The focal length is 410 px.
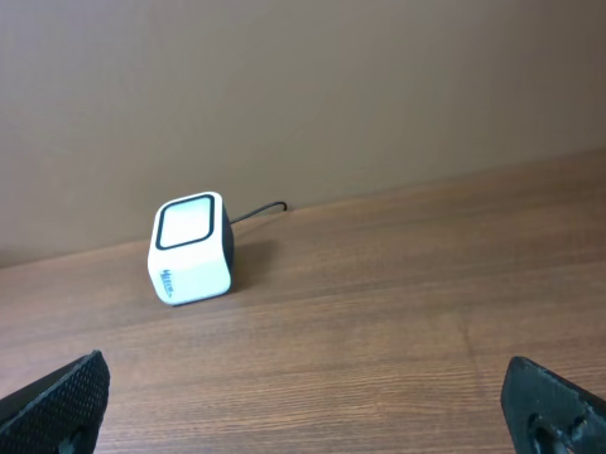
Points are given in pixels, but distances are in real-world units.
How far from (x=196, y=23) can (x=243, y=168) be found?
20.3 centimetres

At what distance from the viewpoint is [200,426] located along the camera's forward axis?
0.317 m

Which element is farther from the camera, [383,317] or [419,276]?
[419,276]

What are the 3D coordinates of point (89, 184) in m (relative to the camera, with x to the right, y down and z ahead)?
(-0.341, -0.067, 0.651)

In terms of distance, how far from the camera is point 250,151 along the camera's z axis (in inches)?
23.79

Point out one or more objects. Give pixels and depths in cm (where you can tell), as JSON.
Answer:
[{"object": "plain brown wall", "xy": [412, 76], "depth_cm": 53.7}, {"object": "thin dark cable", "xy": [263, 208]}]

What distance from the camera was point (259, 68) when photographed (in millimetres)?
547

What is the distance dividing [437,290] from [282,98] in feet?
1.097

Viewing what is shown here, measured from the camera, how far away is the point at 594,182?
1.605 ft

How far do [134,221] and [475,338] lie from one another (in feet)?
1.814

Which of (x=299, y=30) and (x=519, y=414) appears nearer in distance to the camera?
(x=519, y=414)

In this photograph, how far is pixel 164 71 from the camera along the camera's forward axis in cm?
55.9

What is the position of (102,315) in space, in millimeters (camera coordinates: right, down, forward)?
(-243, 108, 498)

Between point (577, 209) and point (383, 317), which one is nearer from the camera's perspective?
point (383, 317)

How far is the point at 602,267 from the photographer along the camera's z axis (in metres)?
0.359

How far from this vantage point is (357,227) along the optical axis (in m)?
0.536

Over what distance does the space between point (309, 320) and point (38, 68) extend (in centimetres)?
52.0

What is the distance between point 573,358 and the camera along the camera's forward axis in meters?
0.288
